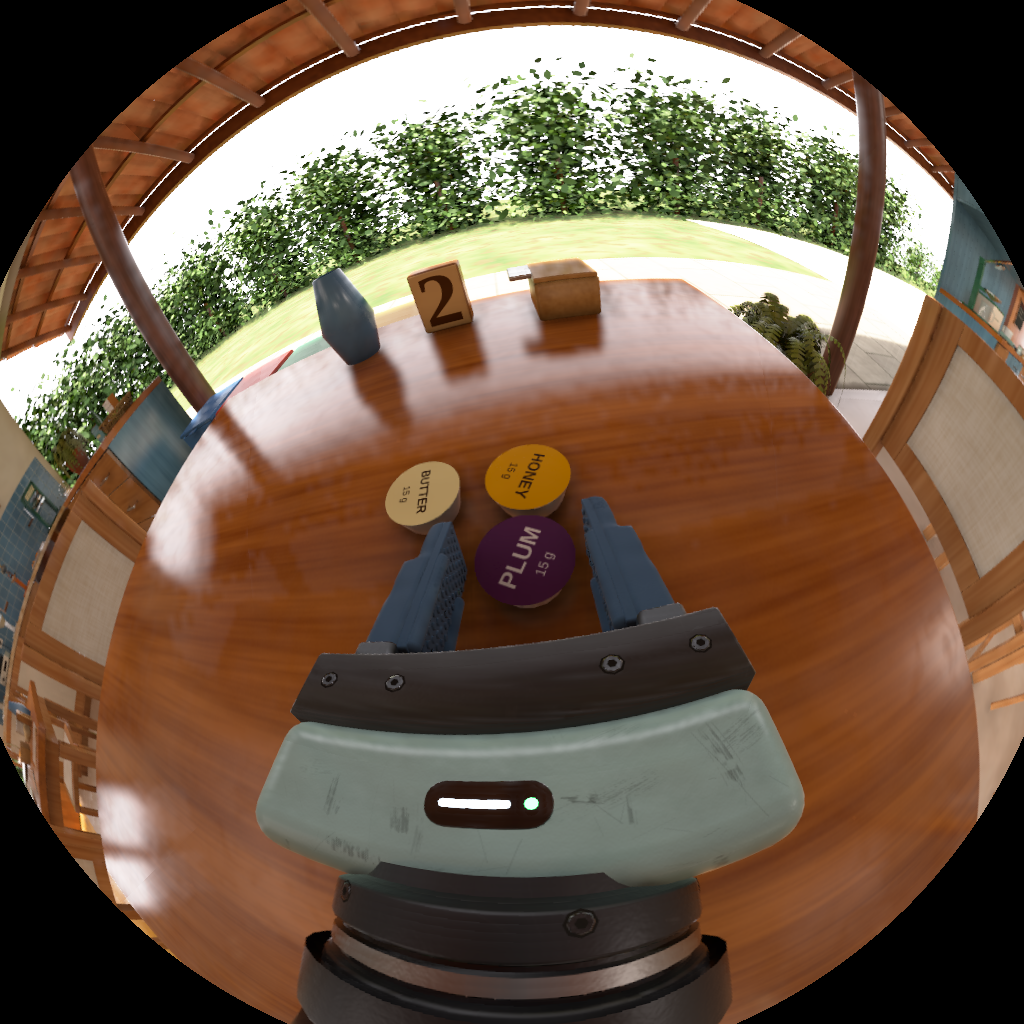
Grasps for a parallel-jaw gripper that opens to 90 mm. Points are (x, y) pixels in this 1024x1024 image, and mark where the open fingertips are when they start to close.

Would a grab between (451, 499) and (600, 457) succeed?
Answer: No

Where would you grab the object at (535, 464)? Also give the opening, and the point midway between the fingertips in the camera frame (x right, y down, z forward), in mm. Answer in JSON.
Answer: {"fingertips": [[475, 530], [587, 524]], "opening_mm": 58, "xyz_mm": [9, 8, 170]}

